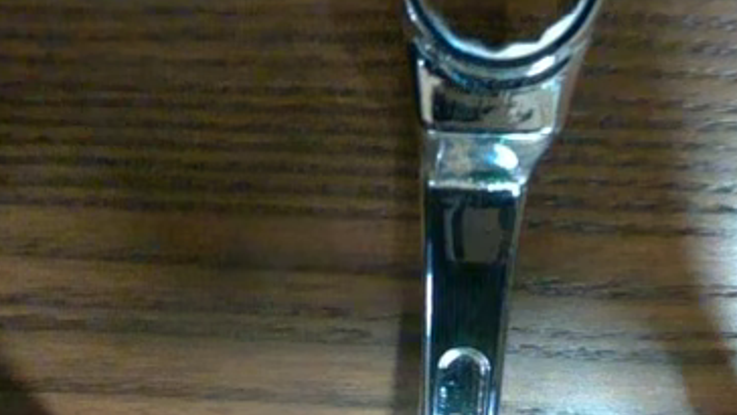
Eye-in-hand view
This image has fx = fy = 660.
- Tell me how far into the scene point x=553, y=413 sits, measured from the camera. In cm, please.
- 8.8 centimeters
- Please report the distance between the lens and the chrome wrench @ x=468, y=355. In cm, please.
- 8.0 centimeters
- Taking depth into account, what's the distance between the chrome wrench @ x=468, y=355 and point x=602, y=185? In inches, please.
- 1.0 inches
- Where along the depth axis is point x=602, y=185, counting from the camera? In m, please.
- 0.076 meters
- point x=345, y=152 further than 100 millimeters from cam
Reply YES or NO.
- NO
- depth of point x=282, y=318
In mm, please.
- 85 millimeters
